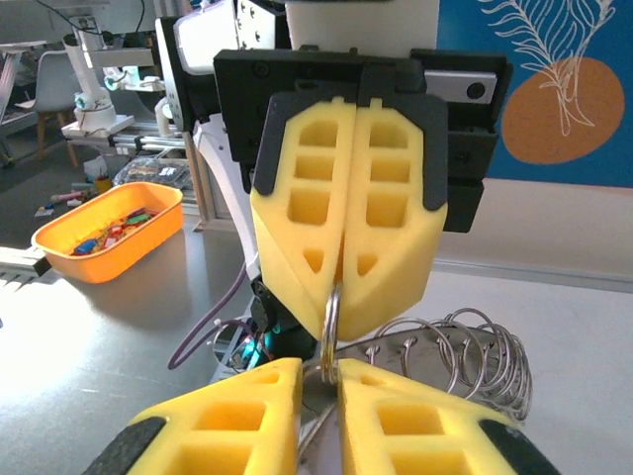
Q1. I'd like the distance from the camera to the spot at pixel (624,268).
a. 47.3 cm
b. 32.1 cm
c. 69.5 cm
A1. c.

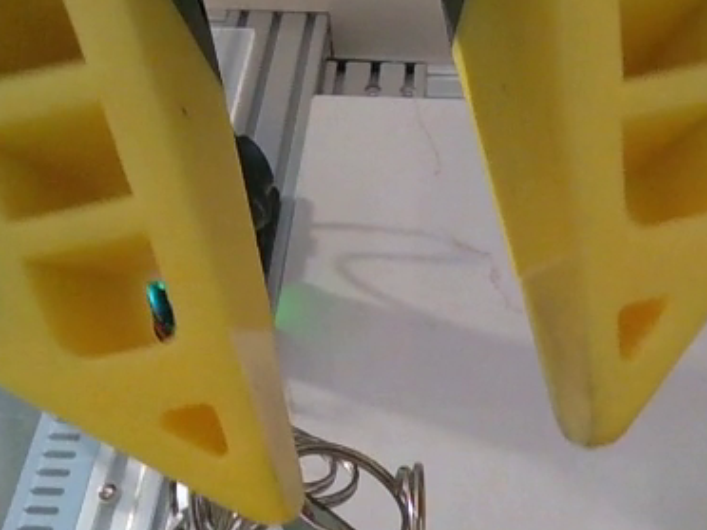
Q2. I'd like the distance from the camera to the spot at pixel (422,173).
a. 117.2 cm
b. 80.5 cm
c. 55.3 cm
A2. c.

